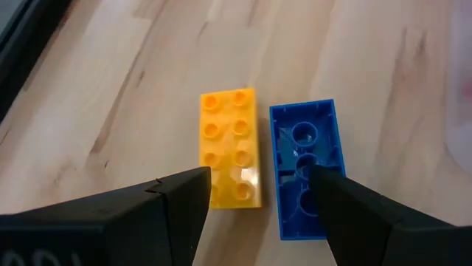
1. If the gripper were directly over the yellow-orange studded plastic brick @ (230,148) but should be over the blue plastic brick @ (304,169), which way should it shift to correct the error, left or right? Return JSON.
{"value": "right"}
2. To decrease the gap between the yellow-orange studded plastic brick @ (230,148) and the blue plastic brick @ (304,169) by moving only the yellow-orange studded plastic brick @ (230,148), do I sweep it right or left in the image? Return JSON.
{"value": "right"}
